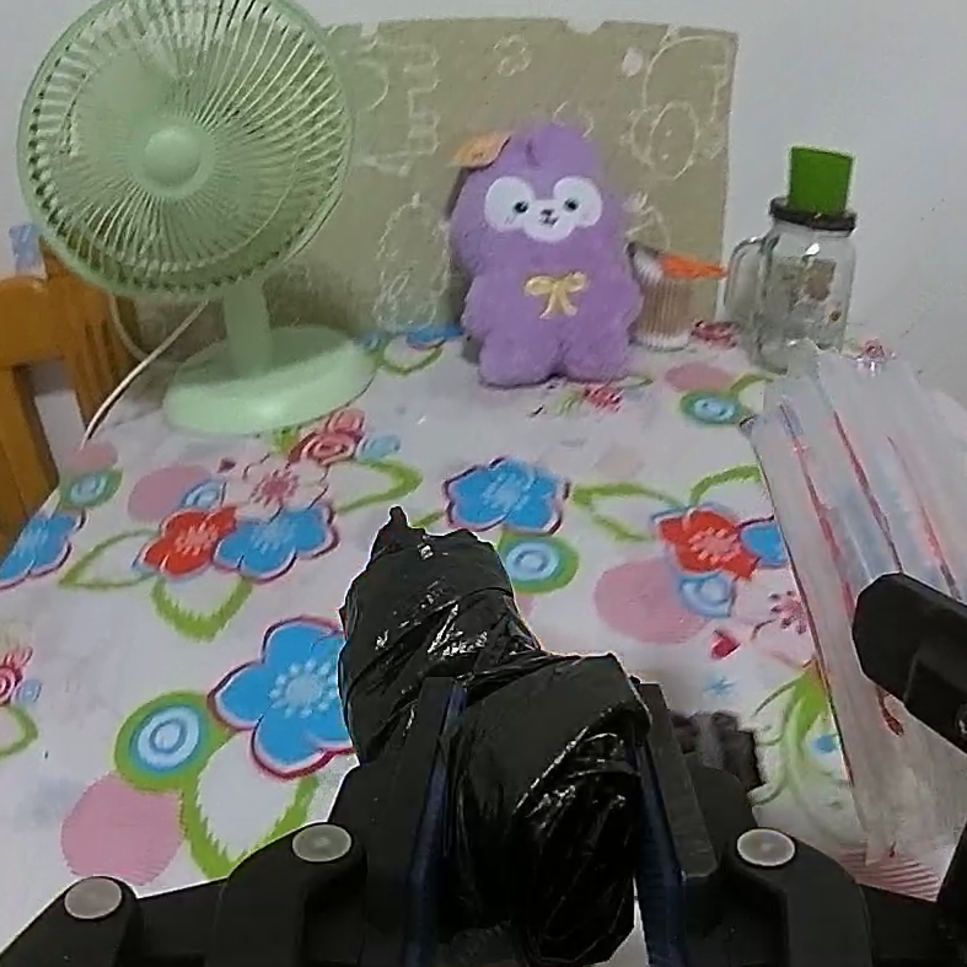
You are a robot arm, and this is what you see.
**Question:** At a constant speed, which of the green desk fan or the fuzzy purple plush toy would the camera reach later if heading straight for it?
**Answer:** The fuzzy purple plush toy.

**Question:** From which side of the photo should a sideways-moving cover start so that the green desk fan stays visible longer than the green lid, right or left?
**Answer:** Right.

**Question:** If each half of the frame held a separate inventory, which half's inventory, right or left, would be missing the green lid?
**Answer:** Left.

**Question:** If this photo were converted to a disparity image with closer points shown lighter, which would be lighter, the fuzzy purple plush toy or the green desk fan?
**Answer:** The green desk fan.

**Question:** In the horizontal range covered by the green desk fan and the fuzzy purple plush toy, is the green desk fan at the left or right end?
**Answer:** Left.

